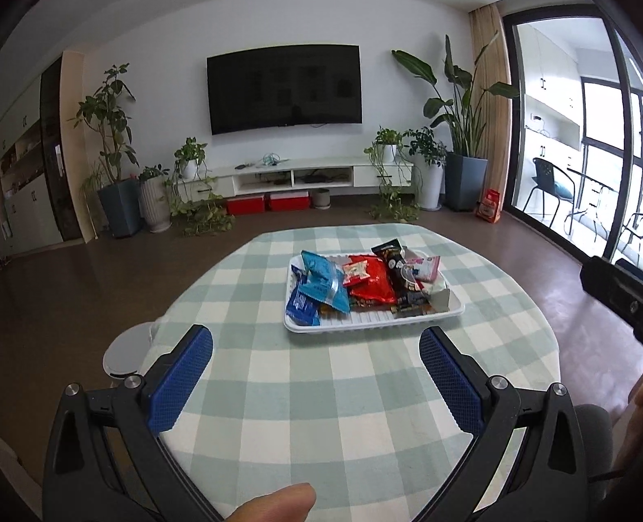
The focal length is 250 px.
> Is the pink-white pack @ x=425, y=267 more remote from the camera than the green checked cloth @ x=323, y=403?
Yes
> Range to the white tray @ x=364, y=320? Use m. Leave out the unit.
0.410
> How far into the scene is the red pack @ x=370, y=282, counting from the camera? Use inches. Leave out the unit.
17.6
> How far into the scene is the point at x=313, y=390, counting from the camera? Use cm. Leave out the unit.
29.8
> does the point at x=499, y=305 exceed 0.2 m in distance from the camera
Yes
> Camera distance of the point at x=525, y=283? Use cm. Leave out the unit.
122.9
